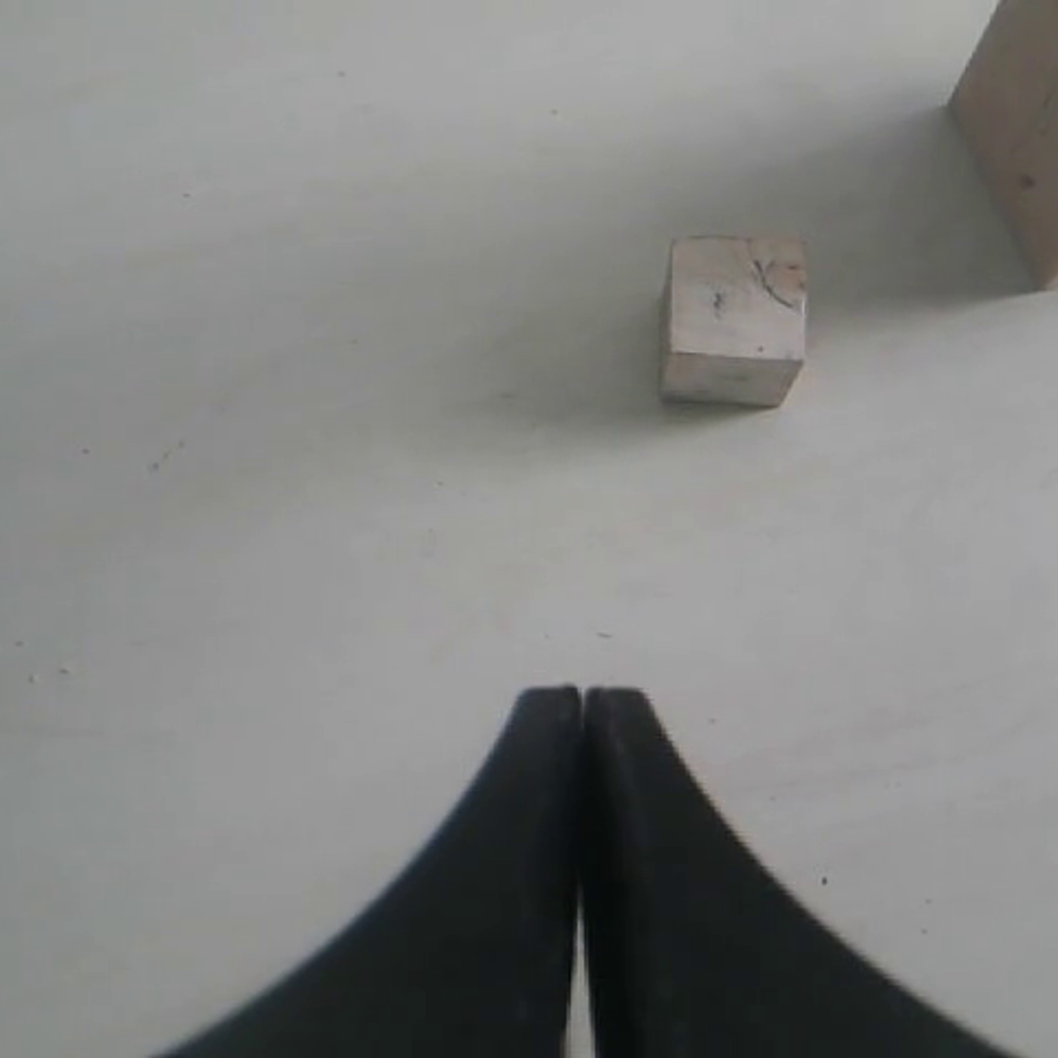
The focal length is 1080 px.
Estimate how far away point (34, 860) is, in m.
0.310
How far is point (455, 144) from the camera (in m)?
0.382
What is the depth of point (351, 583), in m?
0.334
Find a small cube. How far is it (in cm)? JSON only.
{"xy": [739, 320], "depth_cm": 31.8}
